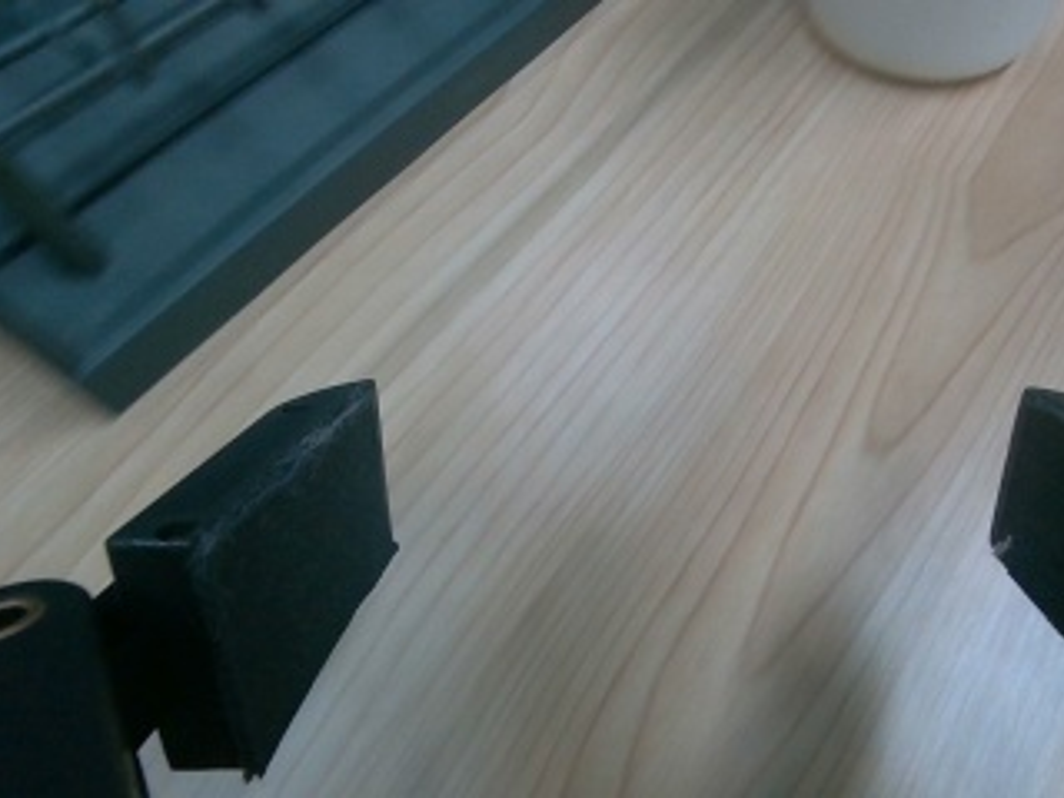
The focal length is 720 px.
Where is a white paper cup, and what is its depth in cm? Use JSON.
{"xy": [926, 41], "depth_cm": 18.3}
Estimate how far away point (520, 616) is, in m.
0.126
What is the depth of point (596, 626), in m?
0.125
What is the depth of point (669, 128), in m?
0.188
